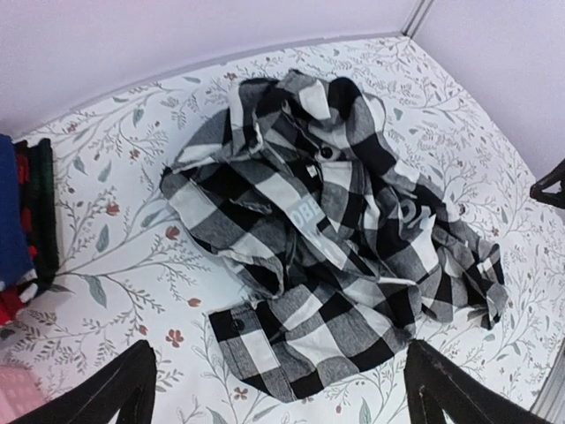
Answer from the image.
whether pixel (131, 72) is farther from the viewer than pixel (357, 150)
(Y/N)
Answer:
Y
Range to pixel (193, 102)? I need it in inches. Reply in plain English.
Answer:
Measured from the camera, pixel (193, 102) is 14.8 in away.
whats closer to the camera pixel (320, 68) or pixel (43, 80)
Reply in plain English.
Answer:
Looking at pixel (320, 68) and pixel (43, 80), what sits nearer the lens is pixel (43, 80).
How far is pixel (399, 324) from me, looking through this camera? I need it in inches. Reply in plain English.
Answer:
Seen from the camera, pixel (399, 324) lies at a depth of 10.1 in.
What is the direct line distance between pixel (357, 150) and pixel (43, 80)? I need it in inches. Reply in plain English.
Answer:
Pixel (357, 150) and pixel (43, 80) sit about 15.6 in from each other.
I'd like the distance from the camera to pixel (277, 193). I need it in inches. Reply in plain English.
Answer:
Measured from the camera, pixel (277, 193) is 10.4 in away.
